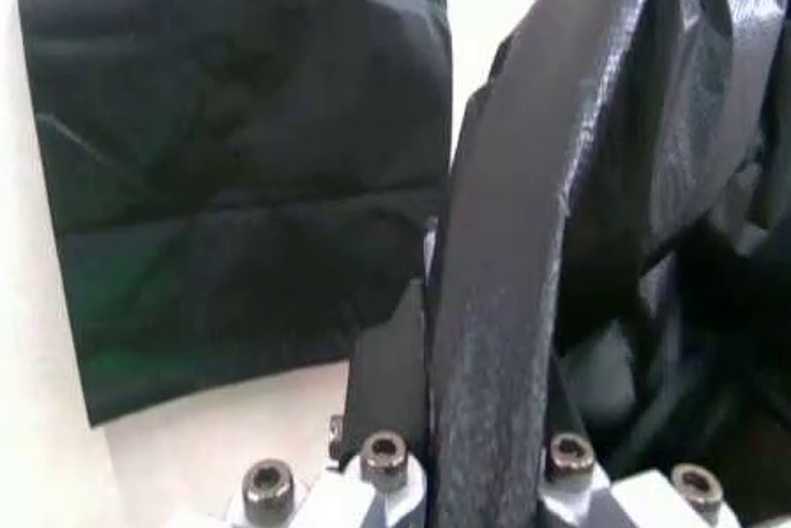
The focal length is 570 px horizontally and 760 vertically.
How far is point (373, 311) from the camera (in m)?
0.514
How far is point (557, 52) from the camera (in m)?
0.109
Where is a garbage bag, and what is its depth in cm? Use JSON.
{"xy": [237, 48], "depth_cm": 39.6}
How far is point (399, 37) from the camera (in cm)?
44.3
